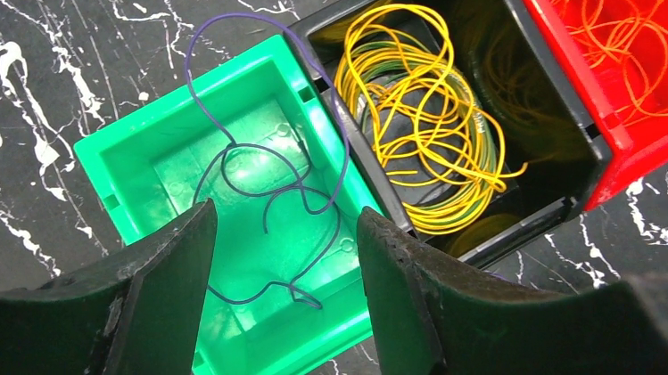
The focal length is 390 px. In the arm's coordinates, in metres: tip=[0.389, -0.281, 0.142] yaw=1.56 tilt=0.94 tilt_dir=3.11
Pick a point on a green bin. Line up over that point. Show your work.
Green bin: pixel (110, 166)
Where the gripper would land: (281, 201)
Error right in the image ≈ -0.087 m
Error up in the image ≈ 0.020 m
Image right, in the arm's axes = (cos(yaw), sin(yaw)) = (cos(1.56), sin(1.56)) = (0.011, 1.000)
Image up, in the arm's axes = (-sin(yaw), cos(yaw)) = (-1.000, 0.011)
Move = error right × image right + error up × image up = -0.087 × (0.011, 1.000) + 0.020 × (-1.000, 0.011) = (-0.021, -0.087) m
Goal = tip + move = (0.389, -0.281) + (-0.021, -0.087) = (0.368, -0.368) m
Distance to move = √((-0.021)² + (-0.087)²) = 0.089 m
Lined up to begin with (within 0.02 m)? 0.089 ≥ 0.02, so no
